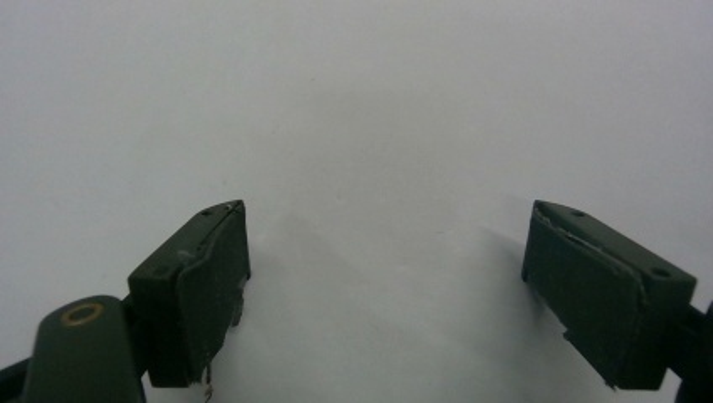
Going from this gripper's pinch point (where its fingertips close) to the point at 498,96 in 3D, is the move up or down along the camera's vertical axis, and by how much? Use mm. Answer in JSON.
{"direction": "up", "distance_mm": 46}

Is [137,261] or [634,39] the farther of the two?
[634,39]

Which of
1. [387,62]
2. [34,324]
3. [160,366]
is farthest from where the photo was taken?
[387,62]

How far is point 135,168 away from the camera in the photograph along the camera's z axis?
12.3cm

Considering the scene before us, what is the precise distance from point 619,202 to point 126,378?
5.46 inches

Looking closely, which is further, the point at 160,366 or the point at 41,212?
the point at 41,212

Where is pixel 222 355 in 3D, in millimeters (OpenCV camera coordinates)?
(-36, 41, 98)

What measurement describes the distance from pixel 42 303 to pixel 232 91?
0.090 m

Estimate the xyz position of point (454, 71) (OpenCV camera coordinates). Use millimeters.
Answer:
(39, -51, 143)

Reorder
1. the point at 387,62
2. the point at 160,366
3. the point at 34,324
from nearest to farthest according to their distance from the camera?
1. the point at 160,366
2. the point at 34,324
3. the point at 387,62

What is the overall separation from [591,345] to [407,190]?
66mm

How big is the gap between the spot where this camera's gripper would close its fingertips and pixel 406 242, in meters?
0.009

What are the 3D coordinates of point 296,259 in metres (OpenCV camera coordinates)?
(-0.018, 0.018, 0.110)

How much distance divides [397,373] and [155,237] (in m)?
0.082

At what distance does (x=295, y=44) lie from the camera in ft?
0.503

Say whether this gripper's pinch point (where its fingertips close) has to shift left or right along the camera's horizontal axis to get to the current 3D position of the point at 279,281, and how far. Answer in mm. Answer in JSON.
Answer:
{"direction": "left", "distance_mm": 31}

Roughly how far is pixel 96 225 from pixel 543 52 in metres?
0.174

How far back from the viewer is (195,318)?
62mm

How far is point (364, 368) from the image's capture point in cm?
9.8

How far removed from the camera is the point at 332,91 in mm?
140

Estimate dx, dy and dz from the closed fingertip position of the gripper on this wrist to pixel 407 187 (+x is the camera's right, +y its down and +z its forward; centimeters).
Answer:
(0.8, -1.1, 0.9)

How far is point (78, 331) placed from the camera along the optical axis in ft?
0.170

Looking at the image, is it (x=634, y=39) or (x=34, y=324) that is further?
(x=634, y=39)

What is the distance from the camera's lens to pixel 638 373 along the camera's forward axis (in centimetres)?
6.3

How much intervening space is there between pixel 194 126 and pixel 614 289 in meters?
0.132

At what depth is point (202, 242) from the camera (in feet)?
0.224

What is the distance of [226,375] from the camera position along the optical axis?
0.313 feet
